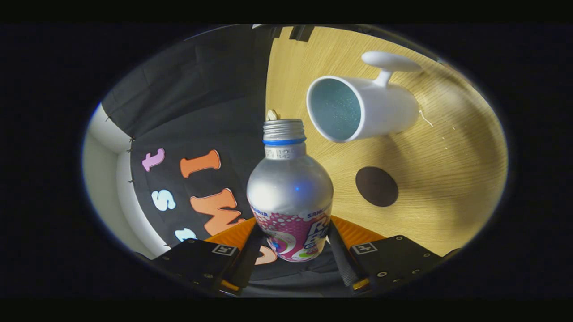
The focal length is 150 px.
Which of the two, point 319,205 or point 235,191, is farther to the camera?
point 235,191

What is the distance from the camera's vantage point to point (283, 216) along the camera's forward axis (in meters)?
0.088

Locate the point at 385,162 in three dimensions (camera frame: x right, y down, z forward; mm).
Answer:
(114, -7, 147)

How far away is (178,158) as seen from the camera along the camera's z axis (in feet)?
1.800

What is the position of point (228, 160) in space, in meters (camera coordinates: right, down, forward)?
(-0.270, -0.031, 0.614)

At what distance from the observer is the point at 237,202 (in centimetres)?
62.4

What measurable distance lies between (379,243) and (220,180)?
2.137 feet

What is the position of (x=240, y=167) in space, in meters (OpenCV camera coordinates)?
(-0.219, 0.001, 0.629)

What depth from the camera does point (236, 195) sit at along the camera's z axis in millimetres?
623

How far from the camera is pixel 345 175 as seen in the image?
0.236 meters

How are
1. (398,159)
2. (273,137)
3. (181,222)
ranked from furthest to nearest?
(181,222), (398,159), (273,137)

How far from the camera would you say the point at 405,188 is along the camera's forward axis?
5.04 inches

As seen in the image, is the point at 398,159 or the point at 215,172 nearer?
the point at 398,159

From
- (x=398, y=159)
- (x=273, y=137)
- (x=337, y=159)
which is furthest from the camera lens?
(x=337, y=159)

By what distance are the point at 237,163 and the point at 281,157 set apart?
0.580 meters

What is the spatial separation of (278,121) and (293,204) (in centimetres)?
5.8

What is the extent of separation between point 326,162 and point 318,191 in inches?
7.89

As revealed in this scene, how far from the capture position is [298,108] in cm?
29.1

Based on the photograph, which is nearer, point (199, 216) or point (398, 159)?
point (398, 159)

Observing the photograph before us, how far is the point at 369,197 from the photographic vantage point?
0.645 feet

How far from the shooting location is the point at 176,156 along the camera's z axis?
1.794 ft

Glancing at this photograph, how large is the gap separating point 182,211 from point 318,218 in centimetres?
74.3

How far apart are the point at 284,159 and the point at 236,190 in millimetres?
596
